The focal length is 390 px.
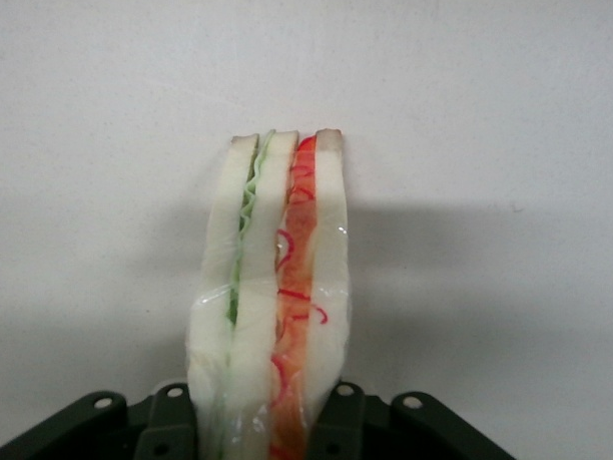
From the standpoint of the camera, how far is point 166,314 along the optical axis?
0.19 m

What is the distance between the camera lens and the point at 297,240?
0.421ft

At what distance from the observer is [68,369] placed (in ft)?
0.63

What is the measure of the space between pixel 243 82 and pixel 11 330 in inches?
6.41

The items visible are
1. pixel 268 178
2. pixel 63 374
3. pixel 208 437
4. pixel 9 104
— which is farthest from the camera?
pixel 63 374

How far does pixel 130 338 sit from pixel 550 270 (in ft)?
0.69

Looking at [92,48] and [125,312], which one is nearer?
[92,48]

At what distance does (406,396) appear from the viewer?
0.11 metres

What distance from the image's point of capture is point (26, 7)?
160 mm

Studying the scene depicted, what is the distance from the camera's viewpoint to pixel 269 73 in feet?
0.56

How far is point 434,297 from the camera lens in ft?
0.63

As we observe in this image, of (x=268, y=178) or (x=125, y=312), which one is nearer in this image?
(x=268, y=178)

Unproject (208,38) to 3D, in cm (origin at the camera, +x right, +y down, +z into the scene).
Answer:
(-4.2, -8.2, 16.5)

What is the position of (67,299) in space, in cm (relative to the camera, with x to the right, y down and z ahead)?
(-11.5, 3.3, 18.5)

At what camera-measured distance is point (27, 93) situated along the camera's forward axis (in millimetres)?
166

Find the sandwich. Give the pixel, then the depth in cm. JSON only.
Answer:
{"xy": [273, 290], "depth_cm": 11.9}

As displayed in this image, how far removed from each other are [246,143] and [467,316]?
0.14 meters

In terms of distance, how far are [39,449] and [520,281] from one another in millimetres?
201
